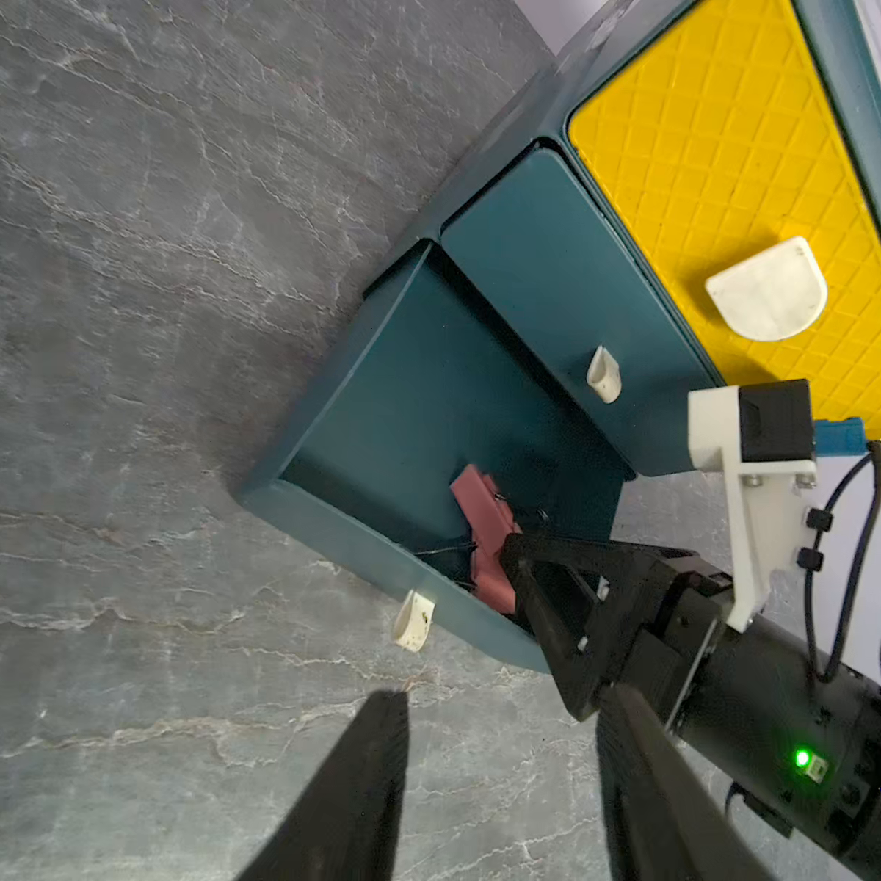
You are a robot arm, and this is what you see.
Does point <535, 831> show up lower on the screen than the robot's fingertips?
Yes.
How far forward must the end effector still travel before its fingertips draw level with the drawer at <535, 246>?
Around 15.7 cm to go.
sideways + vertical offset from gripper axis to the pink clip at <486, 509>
Move the gripper 0.5 cm left and 7.9 cm down.
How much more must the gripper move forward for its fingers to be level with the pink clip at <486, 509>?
Approx. 17.7 cm.
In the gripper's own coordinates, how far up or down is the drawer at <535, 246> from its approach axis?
6.0 cm up in the tool frame.
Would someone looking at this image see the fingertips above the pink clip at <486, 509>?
No.
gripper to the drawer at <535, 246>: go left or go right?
Easy: right.
